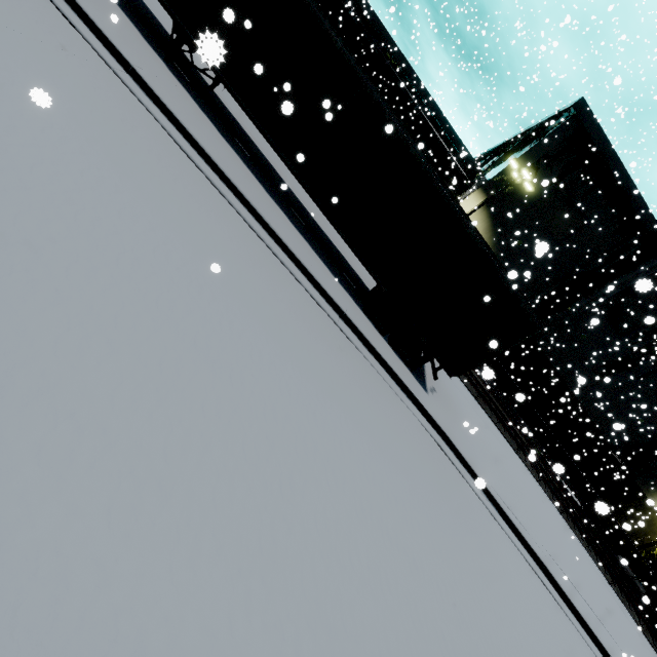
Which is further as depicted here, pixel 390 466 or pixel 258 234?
pixel 258 234

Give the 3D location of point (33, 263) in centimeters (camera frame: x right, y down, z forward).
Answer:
(-271, -60, 302)

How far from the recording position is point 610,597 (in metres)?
14.1

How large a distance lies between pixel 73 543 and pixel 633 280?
3298 centimetres

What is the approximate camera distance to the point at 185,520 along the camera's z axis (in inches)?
108

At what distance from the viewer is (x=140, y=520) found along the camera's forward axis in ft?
8.21

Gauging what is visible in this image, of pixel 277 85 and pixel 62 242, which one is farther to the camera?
pixel 277 85

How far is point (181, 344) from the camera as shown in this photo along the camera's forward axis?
12.6 feet

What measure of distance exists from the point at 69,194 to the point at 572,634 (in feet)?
46.5

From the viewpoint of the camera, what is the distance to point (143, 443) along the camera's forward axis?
9.35ft

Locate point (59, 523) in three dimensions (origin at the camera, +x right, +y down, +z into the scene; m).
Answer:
(-1.76, 1.27, 2.14)

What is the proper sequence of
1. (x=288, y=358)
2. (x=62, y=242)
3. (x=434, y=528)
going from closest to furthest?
(x=62, y=242), (x=288, y=358), (x=434, y=528)

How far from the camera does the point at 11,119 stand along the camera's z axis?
12.5 feet

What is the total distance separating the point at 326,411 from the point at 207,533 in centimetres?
288

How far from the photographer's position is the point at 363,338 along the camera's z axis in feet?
28.3

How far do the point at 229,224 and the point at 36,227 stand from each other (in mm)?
3758

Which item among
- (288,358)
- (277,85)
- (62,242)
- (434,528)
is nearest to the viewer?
(62,242)

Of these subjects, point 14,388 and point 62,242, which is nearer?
point 14,388

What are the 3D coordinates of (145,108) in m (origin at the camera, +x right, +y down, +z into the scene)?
(-3.78, -4.55, 6.78)

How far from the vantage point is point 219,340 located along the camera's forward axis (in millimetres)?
4418

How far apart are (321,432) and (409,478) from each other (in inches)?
101

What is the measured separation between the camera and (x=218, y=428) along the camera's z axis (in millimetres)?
3557

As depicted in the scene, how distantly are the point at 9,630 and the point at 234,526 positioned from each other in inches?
62.1
